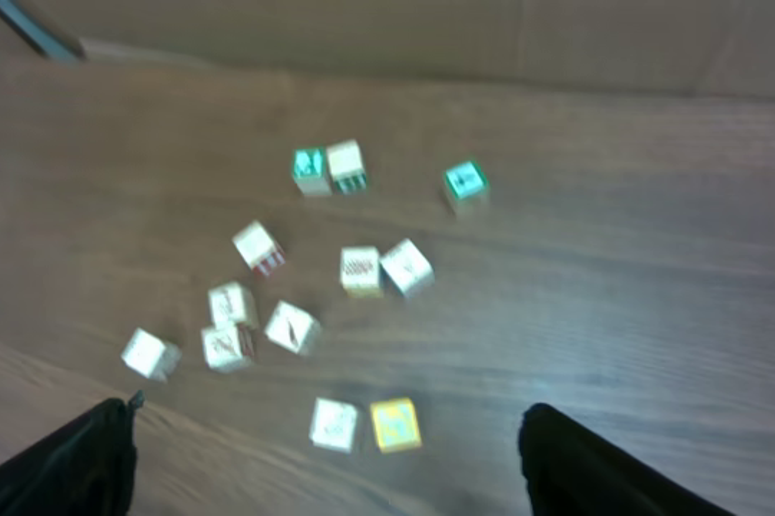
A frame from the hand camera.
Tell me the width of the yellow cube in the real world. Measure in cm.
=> 3 cm
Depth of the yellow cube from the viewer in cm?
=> 33 cm
